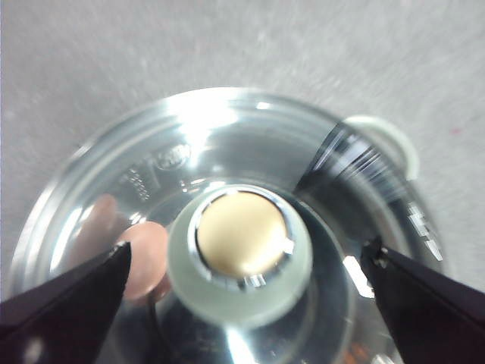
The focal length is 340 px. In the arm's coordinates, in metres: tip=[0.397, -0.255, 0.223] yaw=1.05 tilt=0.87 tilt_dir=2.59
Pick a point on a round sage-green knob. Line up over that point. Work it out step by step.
Round sage-green knob: at (239, 257)
Where the gripper would land: (246, 267)
Error right in the image ~ -0.002 m
Error up in the image ~ 0.004 m
Image right, in the arm's axes = (cos(yaw), sin(yaw)) = (cos(1.05), sin(1.05)) = (0.498, 0.867)
Image up, in the arm's axes = (-sin(yaw), cos(yaw)) = (-0.867, 0.498)
Move = error right * image right + error up * image up = -0.002 * (0.498, 0.867) + 0.004 * (-0.867, 0.498) = (-0.004, 0.000) m
Target = tip + move = (0.397, -0.255) + (-0.004, 0.000) = (0.393, -0.255) m
Distance to move = sqrt((-0.004)**2 + 0.000**2) = 0.004 m
Already lined up (within 0.02 m)? 0.004 < 0.02, so yes
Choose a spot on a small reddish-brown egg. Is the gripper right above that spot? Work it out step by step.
Small reddish-brown egg: at (148, 258)
Where the gripper would land: (246, 267)
Error right in the image ~ -0.072 m
Error up in the image ~ 0.036 m
Image right, in the arm's axes = (cos(yaw), sin(yaw)) = (cos(1.05), sin(1.05)) = (0.498, 0.867)
Image up, in the arm's axes = (-sin(yaw), cos(yaw)) = (-0.867, 0.498)
Move = error right * image right + error up * image up = -0.072 * (0.498, 0.867) + 0.036 * (-0.867, 0.498) = (-0.067, -0.044) m
Target = tip + move = (0.397, -0.255) + (-0.067, -0.044) = (0.330, -0.299) m
Distance to move = sqrt((-0.067)**2 + (-0.044)**2) = 0.080 m
Lined up (within 0.02 m)? 0.080 >= 0.02, so no
